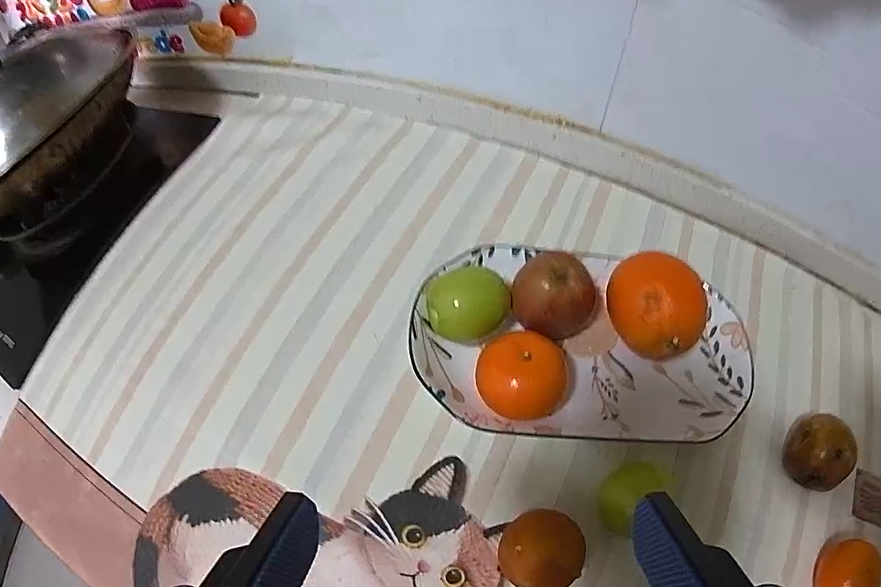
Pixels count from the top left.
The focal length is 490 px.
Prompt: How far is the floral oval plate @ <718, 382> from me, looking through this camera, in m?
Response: Approximately 0.369 m

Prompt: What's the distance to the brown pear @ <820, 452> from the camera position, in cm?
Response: Approximately 30.2 cm

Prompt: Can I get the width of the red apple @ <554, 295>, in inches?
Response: Approximately 2.5 in

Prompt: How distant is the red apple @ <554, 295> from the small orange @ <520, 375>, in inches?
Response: Approximately 2.5 in

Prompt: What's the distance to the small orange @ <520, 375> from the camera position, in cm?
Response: Approximately 31.6 cm

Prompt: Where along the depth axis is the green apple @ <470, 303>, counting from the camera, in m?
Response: Approximately 0.336 m

